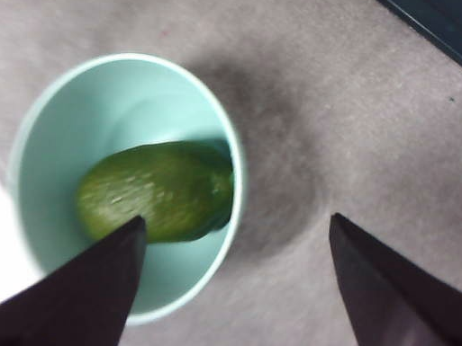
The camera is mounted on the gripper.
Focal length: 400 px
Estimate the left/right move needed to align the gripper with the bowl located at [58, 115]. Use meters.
0.090 meters left.
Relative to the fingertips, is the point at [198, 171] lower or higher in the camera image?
Higher.
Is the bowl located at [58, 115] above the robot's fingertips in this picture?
Yes.
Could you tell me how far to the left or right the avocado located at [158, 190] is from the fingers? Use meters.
0.036 meters left.
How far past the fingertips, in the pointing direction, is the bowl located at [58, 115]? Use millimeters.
About 90 millimeters.
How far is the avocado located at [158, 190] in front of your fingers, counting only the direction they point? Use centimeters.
About 5.6 centimeters.
